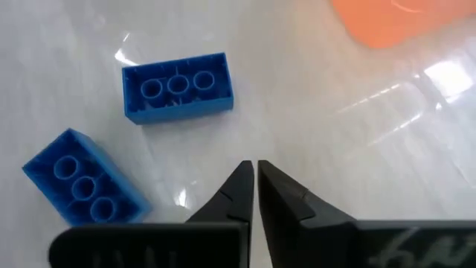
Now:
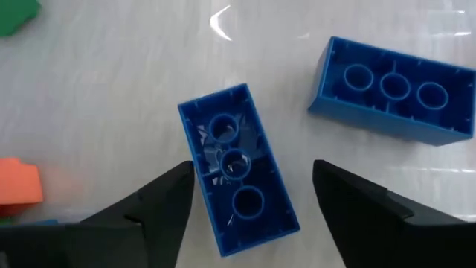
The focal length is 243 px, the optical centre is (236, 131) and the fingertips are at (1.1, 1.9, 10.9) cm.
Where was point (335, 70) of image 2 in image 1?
[135, 89]
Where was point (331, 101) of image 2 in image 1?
[137, 114]
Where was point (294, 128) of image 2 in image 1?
[134, 140]
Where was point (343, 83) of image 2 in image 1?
[143, 97]
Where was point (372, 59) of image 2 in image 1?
[158, 72]
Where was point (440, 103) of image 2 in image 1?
[211, 83]
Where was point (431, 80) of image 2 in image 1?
[201, 69]
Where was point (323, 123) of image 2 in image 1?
[152, 127]
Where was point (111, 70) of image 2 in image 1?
out of view
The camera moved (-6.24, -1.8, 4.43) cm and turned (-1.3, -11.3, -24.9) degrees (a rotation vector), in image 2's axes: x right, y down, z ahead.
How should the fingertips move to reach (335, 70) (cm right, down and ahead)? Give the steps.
Match in image 1: (135, 89)
Lens distortion: small
Without the rotation = (135, 89) rotated by (1.3, 11.3, 24.9) degrees = (212, 59)
Disparity in x = 212 - 335 = -123 px
Pixels from centre = 212 - 236 = -24 px
Depth = (focal length * move right - pixels from centre * move ahead) / disparity = (243 * (-6.24) - (-24) * 4.43) / (-123) = (-1516.32 - (-106.32)) / (-123) = -1410 / (-123) = 11.5 cm
Right of the camera = (x - centre x) * depth / focal length = (335 - 236) * 11.5 / 243 = 4.7 cm
Down from the camera = (y - centre y) * depth / focal length = (70 - 131) * 11.5 / 243 = -2.9 cm
Offset = (right, down, depth) - fingertips = (4.7, -2.9, 11.5) - (1.1, 1.9, 10.9) = (3.6, -4.8, 0.6) cm
Between the fingers? no
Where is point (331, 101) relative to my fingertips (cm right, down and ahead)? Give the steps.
Match in image 1: (137, 114)
Lens distortion: small
Without the rotation = (137, 114) rotated by (1.3, 11.3, 24.9) degrees = (204, 81)
Disparity in x = 204 - 331 = -127 px
Pixels from centre = 204 - 236 = -32 px
Depth = (focal length * move right - pixels from centre * move ahead) / disparity = (243 * (-6.24) - (-32) * 4.43) / (-127) = (-1516.32 - (-141.76)) / (-127) = -1374.56 / (-127) = 10.8 cm
Right of the camera = (x - centre x) * depth / focal length = (331 - 236) * 10.8 / 243 = 4.2 cm
Down from the camera = (y - centre y) * depth / focal length = (101 - 131) * 10.8 / 243 = -1.3 cm
Offset = (right, down, depth) - fingertips = (4.2, -1.3, 10.8) - (1.1, 1.9, 10.9) = (3.1, -3.2, -0.1) cm
Between the fingers? no
